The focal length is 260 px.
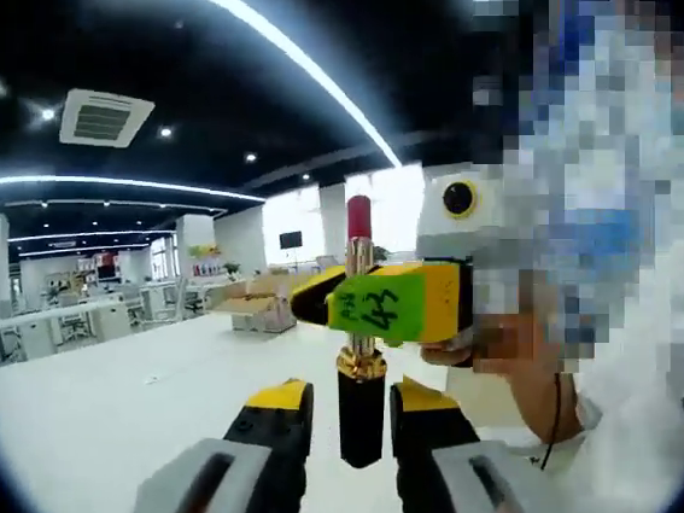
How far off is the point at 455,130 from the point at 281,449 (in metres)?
4.81

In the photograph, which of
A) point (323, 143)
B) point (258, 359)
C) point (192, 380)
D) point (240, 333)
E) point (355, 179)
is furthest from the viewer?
point (355, 179)

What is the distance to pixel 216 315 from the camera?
3.879ft

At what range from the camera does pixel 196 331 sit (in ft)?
2.94

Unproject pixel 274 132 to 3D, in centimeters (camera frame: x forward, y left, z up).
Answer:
(347.5, 104.6, 190.1)

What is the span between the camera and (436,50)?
1.93 meters

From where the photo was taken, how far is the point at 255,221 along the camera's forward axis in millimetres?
6432

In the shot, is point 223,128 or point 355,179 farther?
point 355,179

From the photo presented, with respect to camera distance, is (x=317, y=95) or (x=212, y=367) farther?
(x=317, y=95)

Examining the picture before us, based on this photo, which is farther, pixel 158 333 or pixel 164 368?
pixel 158 333

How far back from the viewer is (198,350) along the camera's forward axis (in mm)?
664

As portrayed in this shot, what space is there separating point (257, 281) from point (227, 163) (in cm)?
401.5

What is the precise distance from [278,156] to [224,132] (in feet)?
4.35

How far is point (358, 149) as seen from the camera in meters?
4.34

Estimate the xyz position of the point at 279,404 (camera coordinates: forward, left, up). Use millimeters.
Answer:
(83, 24, -56)

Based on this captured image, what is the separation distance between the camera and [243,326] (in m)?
0.91

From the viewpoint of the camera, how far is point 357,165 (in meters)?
5.24

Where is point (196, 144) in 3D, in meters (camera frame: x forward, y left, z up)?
(3.169, 2.254, 1.724)

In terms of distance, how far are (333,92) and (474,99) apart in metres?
2.19

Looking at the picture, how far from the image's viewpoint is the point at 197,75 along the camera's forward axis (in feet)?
5.93

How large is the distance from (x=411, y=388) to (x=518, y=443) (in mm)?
266

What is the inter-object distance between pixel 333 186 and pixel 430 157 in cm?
226.7

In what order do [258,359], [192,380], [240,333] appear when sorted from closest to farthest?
[192,380] → [258,359] → [240,333]
